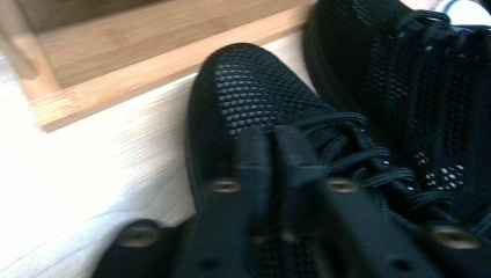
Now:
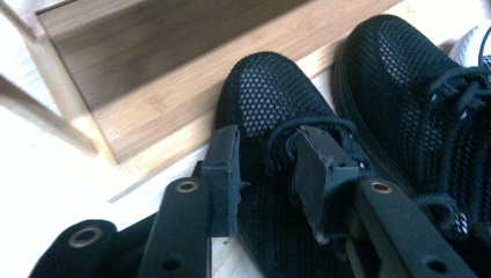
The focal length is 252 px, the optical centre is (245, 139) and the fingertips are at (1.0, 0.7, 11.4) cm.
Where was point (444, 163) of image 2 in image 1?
[410, 96]
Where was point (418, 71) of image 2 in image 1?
[387, 15]
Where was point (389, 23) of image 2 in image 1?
out of view
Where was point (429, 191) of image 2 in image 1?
[395, 128]
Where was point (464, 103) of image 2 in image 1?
[429, 36]
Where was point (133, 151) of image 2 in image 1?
[82, 78]
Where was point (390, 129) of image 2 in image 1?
[358, 73]
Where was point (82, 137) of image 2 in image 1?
[21, 55]
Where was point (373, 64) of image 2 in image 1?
[345, 12]
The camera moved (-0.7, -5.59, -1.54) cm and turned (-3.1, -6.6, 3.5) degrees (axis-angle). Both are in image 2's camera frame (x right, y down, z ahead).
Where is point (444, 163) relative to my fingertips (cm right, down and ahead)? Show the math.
Same point in image 1: (410, 96)
Lens distortion: small
Without the rotation = (410, 96) rotated by (3.1, 6.6, -3.5) degrees = (454, 65)
Disparity in y = 65 - 163 = -98 px
Pixels from centre = 65 - 139 = -74 px
Depth = (focal length * move down - pixels from centre * move ahead) / disparity = (252 * (-5.59) - (-74) * (-1.54)) / (-98) = (-1408.68 - 113.96) / (-98) = -1522.64 / (-98) = 15.5 cm
Right of the camera = (x - centre x) * depth / focal length = (444 - 245) * 15.5 / 252 = 12.2 cm
Down from the camera = (y - centre y) * depth / focal length = (163 - 139) * 15.5 / 252 = 1.5 cm
From the fingertips = (right, down, depth) - fingertips = (12.2, 1.5, 15.5) - (1.0, 0.7, 11.4) = (11.2, 0.8, 4.1) cm
Between the fingers? no
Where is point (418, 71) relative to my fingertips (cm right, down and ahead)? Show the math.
Same point in image 1: (387, 15)
Lens distortion: small
Without the rotation = (387, 15) rotated by (3.1, 6.6, -3.5) degrees = (424, -23)
Disparity in y = -23 - 71 = -94 px
Pixels from centre = -23 - 139 = -162 px
Depth = (focal length * move down - pixels from centre * move ahead) / disparity = (252 * (-5.59) - (-162) * (-1.54)) / (-94) = (-1408.68 - 249.48) / (-94) = -1658.16 / (-94) = 17.6 cm
Right of the camera = (x - centre x) * depth / focal length = (418 - 245) * 17.6 / 252 = 12.1 cm
Down from the camera = (y - centre y) * depth / focal length = (71 - 139) * 17.6 / 252 = -4.7 cm
From the fingertips = (right, down, depth) - fingertips = (12.1, -4.7, 17.6) - (1.0, 0.7, 11.4) = (11.1, -5.4, 6.2) cm
Between the fingers? no
